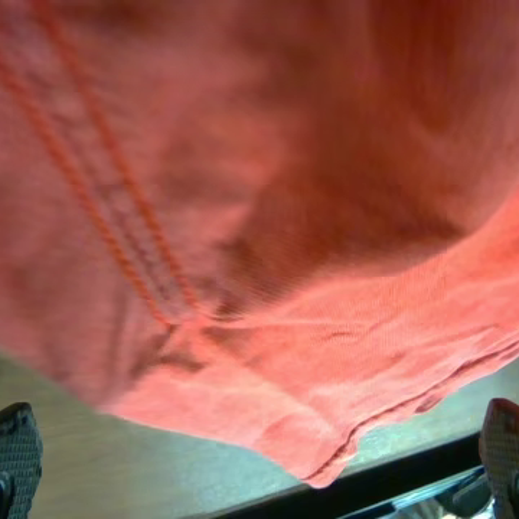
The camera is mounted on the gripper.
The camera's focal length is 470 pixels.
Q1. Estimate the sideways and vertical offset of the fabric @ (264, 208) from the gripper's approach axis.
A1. 0.1 centimeters right; 4.3 centimeters up

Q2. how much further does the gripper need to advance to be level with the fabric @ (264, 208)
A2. 1.2 centimeters

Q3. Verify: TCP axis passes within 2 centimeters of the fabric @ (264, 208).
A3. No

